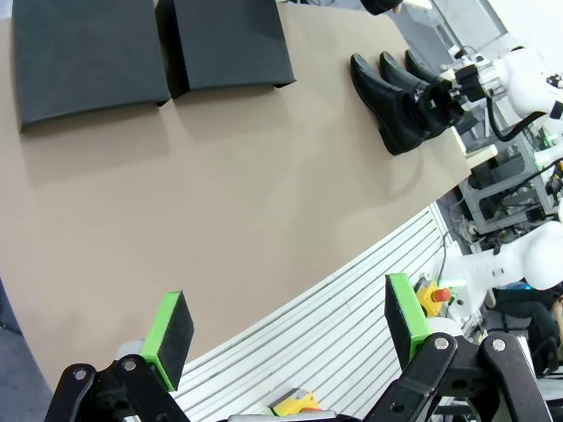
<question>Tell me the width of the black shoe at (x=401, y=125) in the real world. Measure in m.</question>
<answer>The real-world width of the black shoe at (x=401, y=125) is close to 0.093 metres.</answer>
